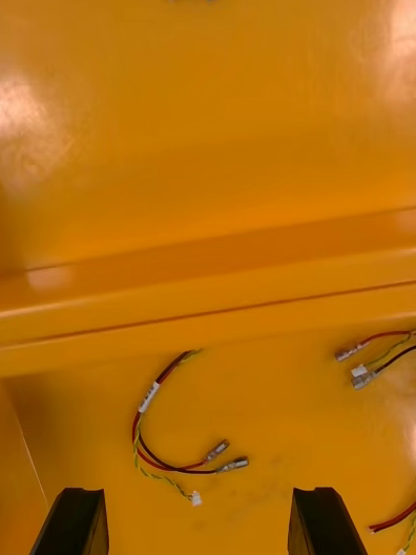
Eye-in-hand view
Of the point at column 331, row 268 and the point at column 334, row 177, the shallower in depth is the point at column 331, row 268.
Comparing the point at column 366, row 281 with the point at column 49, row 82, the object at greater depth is the point at column 49, row 82.
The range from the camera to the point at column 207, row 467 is 26.8cm.
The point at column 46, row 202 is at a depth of 22.6cm.
